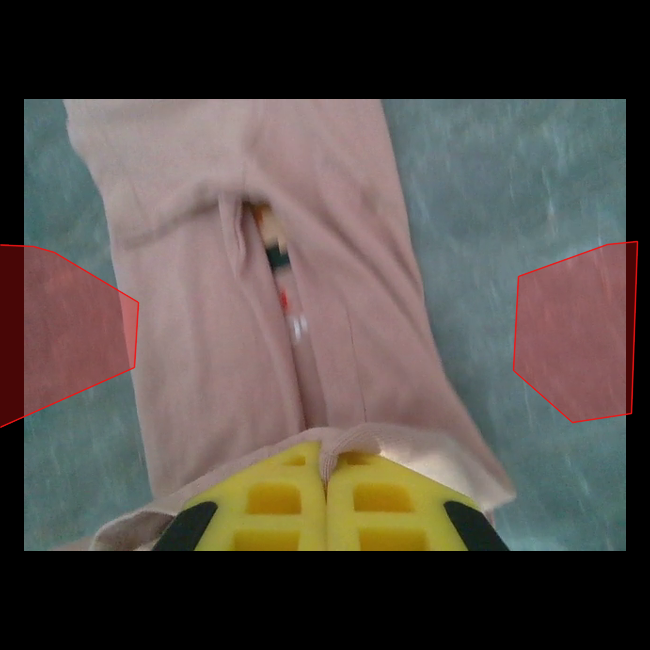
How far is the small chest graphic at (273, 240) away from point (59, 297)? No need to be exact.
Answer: Roughly 20 centimeters in a straight line.
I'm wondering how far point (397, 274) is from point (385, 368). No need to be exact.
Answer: 6 centimeters
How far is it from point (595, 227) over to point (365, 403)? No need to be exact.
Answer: I get 16 centimeters.
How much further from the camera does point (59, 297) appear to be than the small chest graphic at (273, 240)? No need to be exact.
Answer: Point (59, 297) is 6 centimeters farther back.
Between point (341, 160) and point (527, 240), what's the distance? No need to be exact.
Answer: I get 12 centimeters.
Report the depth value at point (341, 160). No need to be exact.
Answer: Its depth is about 23 centimeters.
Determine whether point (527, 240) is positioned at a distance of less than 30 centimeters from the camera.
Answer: yes
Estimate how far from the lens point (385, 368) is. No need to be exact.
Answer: Depth: 21 centimeters.
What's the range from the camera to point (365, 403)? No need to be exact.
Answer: The depth is 22 centimeters.
